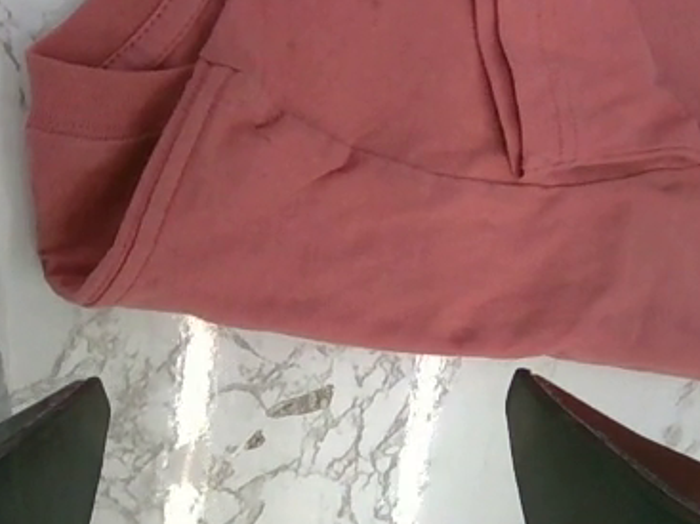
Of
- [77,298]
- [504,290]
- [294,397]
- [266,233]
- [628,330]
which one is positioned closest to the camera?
[77,298]

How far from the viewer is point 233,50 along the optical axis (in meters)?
0.229

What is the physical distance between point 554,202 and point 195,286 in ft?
0.483

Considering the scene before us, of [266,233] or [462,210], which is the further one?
[462,210]

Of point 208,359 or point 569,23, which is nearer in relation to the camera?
point 208,359

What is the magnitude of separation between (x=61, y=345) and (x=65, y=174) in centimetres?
5.5

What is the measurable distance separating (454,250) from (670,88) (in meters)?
0.119

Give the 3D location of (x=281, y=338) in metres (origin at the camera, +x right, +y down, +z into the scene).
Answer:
(-0.024, 0.027, 0.259)

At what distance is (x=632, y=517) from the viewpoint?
9.3 centimetres

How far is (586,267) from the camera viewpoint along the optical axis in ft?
1.015

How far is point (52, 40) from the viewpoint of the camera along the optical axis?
0.689ft

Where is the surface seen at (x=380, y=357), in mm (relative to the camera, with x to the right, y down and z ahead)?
(11, 36, 279)

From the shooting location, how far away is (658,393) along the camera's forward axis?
347mm

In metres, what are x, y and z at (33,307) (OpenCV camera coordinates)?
(-0.096, 0.014, 0.221)

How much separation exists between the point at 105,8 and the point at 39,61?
27 millimetres

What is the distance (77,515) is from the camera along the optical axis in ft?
0.411

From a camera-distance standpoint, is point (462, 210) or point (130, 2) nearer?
point (130, 2)

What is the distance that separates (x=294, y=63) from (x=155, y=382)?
0.371 feet

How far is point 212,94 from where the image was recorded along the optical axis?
0.715 ft

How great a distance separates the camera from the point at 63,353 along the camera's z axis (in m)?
0.228

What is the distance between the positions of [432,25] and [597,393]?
174 mm

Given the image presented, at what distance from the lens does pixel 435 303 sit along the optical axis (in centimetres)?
28.3

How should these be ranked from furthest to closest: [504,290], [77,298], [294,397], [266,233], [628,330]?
[628,330]
[504,290]
[294,397]
[266,233]
[77,298]
